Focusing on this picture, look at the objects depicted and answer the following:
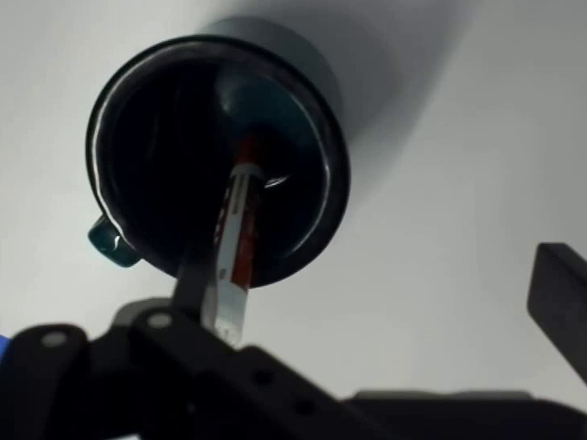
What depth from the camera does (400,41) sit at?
0.281m

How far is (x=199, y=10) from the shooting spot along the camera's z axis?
0.283 m

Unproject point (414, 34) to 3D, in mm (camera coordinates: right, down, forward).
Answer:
(57, -88, 279)

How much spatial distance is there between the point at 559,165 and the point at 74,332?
0.265 m

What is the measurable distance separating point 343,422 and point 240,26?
20.3 cm

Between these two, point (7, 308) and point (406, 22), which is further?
point (7, 308)

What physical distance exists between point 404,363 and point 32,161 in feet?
0.825

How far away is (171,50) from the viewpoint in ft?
0.672

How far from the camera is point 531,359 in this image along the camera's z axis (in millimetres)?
356

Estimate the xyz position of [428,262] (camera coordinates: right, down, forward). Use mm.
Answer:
(75, 23, 333)

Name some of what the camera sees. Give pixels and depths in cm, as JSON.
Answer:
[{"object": "marker", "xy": [236, 234], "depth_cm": 22.7}]

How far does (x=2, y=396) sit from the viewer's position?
0.091 metres

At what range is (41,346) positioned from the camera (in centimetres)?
10.3

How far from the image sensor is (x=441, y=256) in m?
0.331

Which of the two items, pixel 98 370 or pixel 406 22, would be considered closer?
pixel 98 370

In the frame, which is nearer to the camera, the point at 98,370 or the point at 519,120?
the point at 98,370

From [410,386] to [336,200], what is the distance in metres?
0.193

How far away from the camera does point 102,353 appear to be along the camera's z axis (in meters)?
0.112
